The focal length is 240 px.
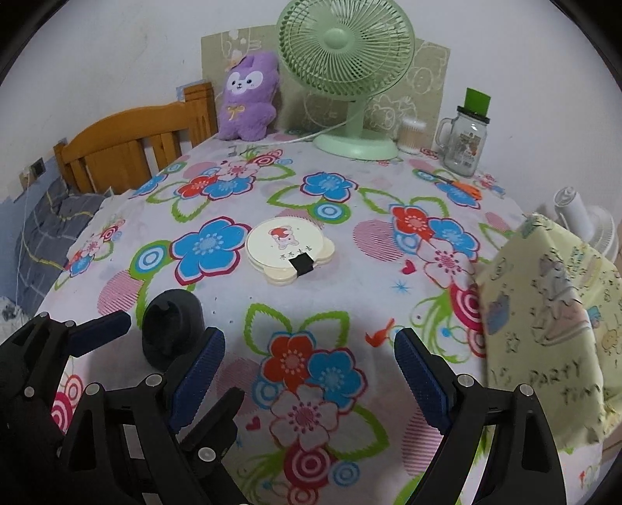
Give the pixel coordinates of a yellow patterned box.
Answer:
[552,323]

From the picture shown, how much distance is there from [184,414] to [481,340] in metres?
0.21

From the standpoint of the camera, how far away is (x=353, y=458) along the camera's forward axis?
0.10 m

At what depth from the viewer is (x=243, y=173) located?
335 mm

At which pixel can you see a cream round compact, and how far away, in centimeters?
(286, 249), 20.9 centimeters

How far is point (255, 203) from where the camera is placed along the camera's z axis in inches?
10.85

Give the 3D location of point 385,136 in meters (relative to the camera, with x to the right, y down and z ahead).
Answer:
(0.162, -0.277, 0.440)

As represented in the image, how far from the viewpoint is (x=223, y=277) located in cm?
19.7

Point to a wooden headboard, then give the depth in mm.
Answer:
(128,148), 553 mm

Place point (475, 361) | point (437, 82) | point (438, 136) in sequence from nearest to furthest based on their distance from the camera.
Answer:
1. point (475, 361)
2. point (437, 82)
3. point (438, 136)

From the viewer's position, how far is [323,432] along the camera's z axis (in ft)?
0.38

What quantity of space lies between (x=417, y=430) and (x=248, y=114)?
1.791 feet

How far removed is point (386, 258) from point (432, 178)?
245 mm

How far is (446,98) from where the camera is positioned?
0.39m

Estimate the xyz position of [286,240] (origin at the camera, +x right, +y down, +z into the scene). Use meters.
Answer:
(-0.021, -0.024, 0.217)

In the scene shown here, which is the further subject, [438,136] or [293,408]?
[438,136]

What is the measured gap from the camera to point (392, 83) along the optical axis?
267 mm

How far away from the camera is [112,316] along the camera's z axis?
11.7 centimetres

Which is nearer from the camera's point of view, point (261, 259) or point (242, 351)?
point (242, 351)

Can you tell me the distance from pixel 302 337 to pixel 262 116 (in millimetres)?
454
